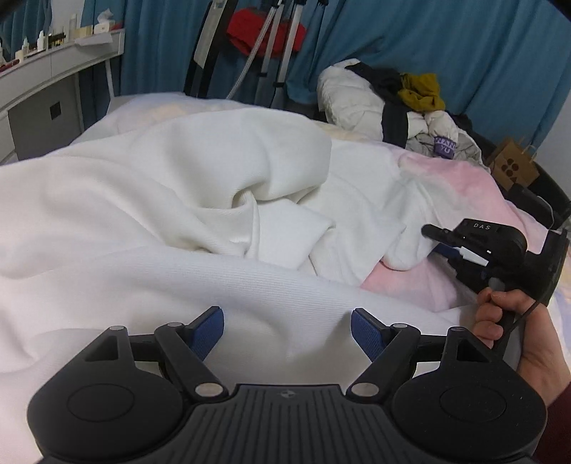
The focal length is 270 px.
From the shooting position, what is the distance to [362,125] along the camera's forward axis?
83.7cm

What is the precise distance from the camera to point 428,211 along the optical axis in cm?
37.0

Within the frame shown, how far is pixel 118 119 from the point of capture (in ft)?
1.067

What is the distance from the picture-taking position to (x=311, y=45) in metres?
1.067

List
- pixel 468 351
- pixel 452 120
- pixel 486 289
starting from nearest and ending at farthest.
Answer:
pixel 468 351, pixel 486 289, pixel 452 120

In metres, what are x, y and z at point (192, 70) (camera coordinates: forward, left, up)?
(1.068, 0.476, 0.867)

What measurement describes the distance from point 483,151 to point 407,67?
67.3 cm

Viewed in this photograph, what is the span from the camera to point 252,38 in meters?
0.966

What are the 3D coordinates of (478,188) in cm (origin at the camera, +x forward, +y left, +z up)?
(45.0, -39.6, 11.9)

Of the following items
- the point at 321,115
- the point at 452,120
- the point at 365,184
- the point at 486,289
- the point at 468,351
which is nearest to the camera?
the point at 468,351

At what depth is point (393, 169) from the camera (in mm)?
424

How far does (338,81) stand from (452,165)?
2.213ft

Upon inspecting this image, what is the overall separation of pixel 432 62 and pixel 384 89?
0.458m

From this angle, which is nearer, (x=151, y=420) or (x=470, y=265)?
(x=151, y=420)

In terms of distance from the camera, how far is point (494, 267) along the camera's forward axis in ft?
0.857

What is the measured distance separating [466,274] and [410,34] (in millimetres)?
1315

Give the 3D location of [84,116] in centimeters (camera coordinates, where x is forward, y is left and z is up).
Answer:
(124.7, 136.9, 86.4)

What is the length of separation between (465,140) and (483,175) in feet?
1.870

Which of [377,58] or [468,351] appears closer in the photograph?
[468,351]

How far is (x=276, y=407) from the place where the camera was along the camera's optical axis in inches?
2.14

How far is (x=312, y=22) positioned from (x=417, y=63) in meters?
0.573

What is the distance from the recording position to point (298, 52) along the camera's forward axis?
1.096 meters

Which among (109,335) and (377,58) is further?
(377,58)
